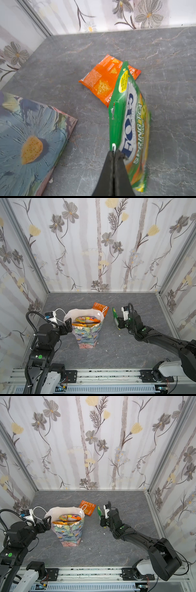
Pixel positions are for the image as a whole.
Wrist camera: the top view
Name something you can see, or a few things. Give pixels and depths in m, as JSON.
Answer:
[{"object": "orange packet", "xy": [105, 79], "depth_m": 0.315}, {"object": "green packet", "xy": [130, 118], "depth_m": 0.114}]

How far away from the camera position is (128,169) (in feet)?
0.340

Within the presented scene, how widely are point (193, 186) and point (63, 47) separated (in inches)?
24.12

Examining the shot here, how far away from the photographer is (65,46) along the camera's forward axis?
21.64 inches

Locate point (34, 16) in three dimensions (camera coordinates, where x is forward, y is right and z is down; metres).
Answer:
(0.638, -0.336, -0.412)

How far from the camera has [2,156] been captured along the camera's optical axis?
0.151 meters

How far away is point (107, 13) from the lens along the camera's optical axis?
0.448 meters

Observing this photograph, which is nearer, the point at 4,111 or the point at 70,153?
the point at 4,111

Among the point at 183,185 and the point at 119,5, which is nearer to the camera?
the point at 183,185

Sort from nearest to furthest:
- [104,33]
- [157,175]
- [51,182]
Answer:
[157,175], [51,182], [104,33]

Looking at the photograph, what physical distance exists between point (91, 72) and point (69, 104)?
0.112 meters

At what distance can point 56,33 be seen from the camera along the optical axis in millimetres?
702

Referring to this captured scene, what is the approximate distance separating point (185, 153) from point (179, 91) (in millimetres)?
122

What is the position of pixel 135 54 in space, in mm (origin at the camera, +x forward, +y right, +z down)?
(340, 122, -131)

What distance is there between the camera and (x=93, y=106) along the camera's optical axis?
315 millimetres

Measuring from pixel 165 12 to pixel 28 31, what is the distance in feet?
2.241

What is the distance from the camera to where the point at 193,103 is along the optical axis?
0.681ft

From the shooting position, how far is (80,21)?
54.5cm
